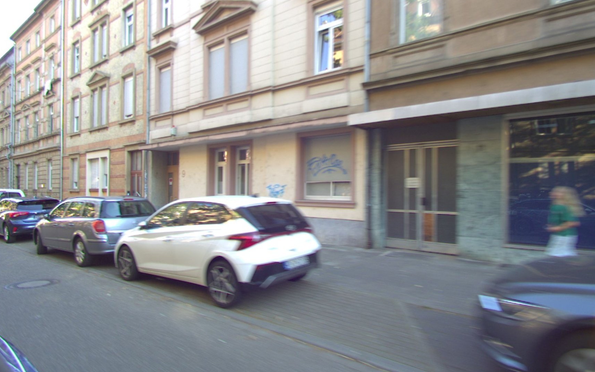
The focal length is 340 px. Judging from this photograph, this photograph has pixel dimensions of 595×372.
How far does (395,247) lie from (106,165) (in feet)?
54.2

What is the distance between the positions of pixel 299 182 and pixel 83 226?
18.6 ft

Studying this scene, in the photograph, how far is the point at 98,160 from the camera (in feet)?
61.7

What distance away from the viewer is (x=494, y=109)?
696 cm

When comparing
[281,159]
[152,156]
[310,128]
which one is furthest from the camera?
[152,156]

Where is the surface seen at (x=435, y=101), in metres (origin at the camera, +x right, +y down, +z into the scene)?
(2.89, -1.71, 7.29)

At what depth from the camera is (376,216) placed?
28.8 ft

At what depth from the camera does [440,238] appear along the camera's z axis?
8.22m

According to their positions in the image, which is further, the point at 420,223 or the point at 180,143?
the point at 180,143

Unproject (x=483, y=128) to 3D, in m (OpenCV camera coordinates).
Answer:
(3.92, -1.18, 7.35)

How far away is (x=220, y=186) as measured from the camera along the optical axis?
13.5 m

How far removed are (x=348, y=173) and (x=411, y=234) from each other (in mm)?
2305

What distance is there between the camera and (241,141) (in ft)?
39.5

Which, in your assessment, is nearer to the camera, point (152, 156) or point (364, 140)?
point (364, 140)

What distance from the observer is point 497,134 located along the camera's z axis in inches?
281

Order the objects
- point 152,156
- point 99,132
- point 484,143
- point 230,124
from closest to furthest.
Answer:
point 484,143
point 230,124
point 152,156
point 99,132

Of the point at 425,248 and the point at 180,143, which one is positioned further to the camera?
the point at 180,143

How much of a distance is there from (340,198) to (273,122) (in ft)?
10.7

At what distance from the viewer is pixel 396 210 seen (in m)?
8.84

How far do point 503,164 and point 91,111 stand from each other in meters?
20.9

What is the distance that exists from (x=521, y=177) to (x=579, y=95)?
2083 mm

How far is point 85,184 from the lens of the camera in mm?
19959

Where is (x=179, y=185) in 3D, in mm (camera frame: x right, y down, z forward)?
(-4937, -4, 14272)
